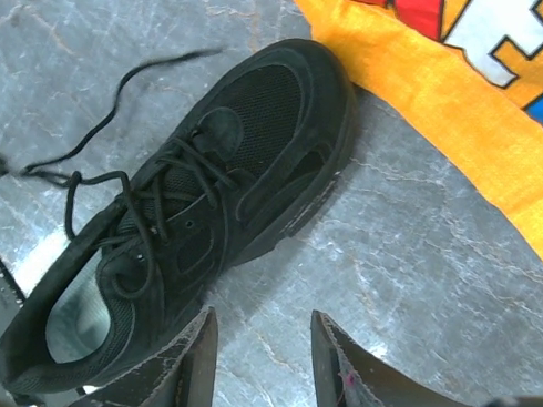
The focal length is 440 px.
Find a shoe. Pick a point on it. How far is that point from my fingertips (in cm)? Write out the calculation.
Where the fingertips would meet: at (263, 323), depth ≈ 14.9 cm
Shoe: at (245, 170), depth ≈ 23.2 cm
Forward = object depth − fingertip depth = 23.2 − 14.9 = 8.3 cm
Right of the fingertips ≈ -1.1 cm
Down from the fingertips ≈ -7.0 cm
Straight-line distance = √(forward² + right² + down²) = √(8.3² + (-1.1)² + (-7.0)²) = 10.9 cm
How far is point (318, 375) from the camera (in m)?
0.13
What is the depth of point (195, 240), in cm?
23.3
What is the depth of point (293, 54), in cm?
23.2
